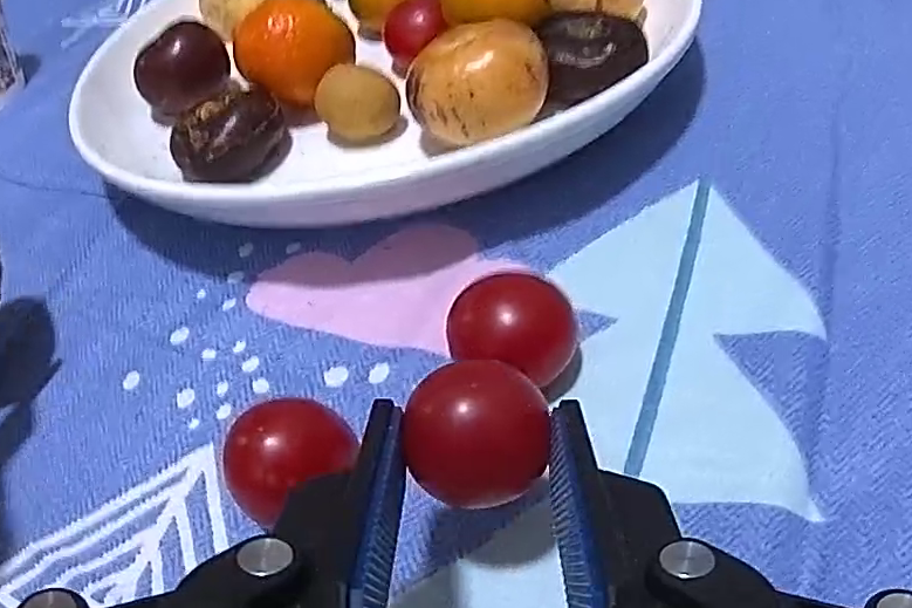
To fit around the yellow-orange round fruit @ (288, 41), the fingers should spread 3.8 centimeters.
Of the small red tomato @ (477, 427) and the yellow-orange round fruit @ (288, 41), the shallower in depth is the small red tomato.
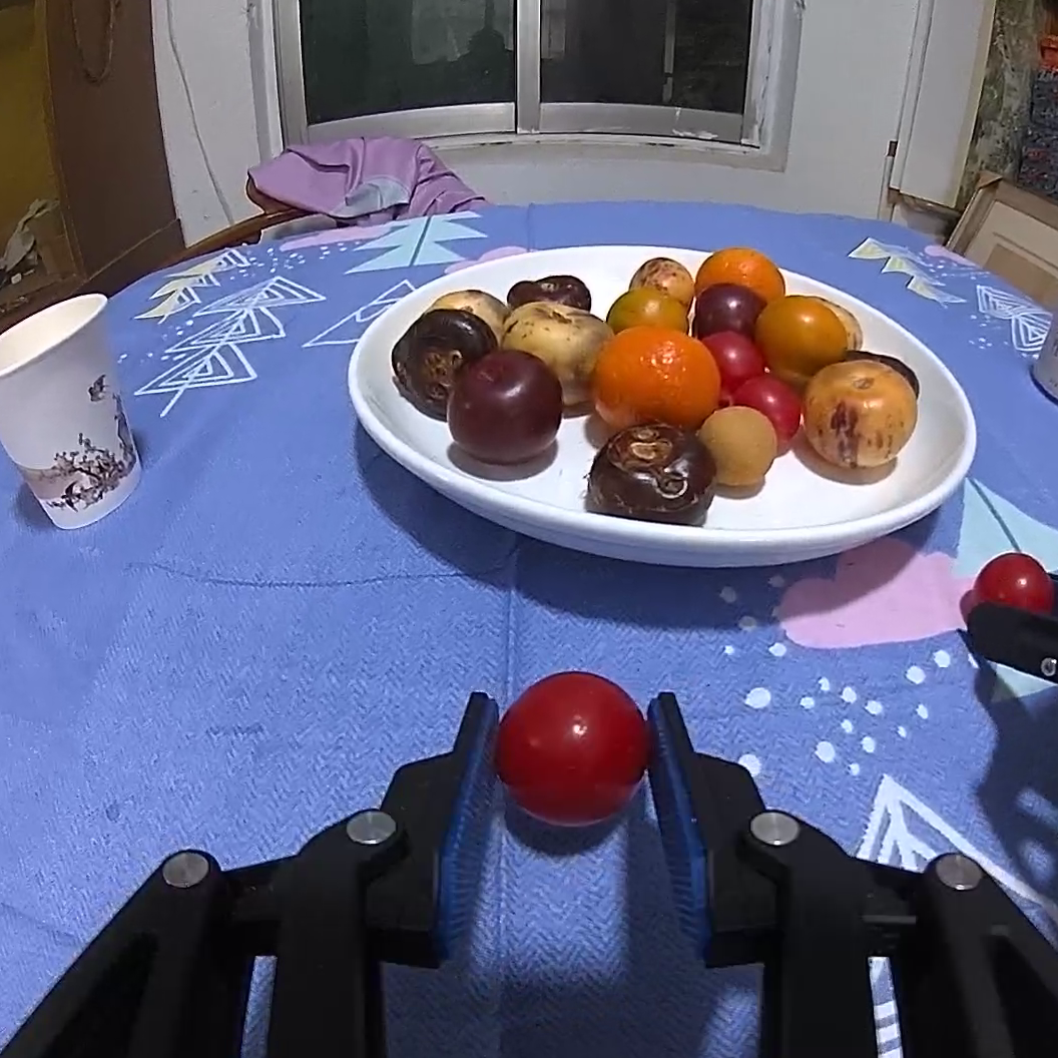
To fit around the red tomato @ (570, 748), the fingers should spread 2.8 centimeters.
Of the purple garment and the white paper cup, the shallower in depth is the white paper cup.
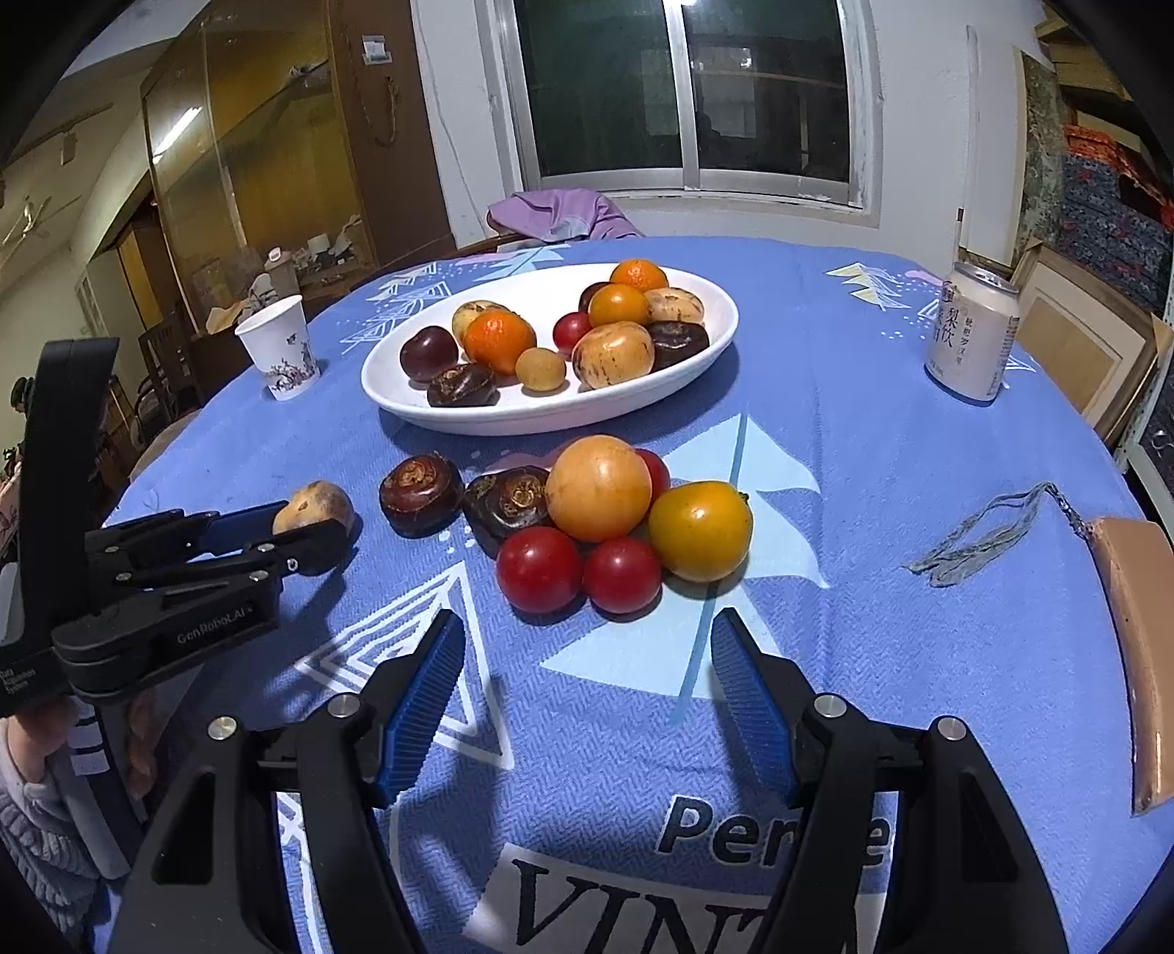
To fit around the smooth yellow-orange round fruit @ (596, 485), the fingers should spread 3.6 centimeters.
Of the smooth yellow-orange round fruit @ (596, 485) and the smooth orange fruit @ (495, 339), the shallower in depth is the smooth yellow-orange round fruit.
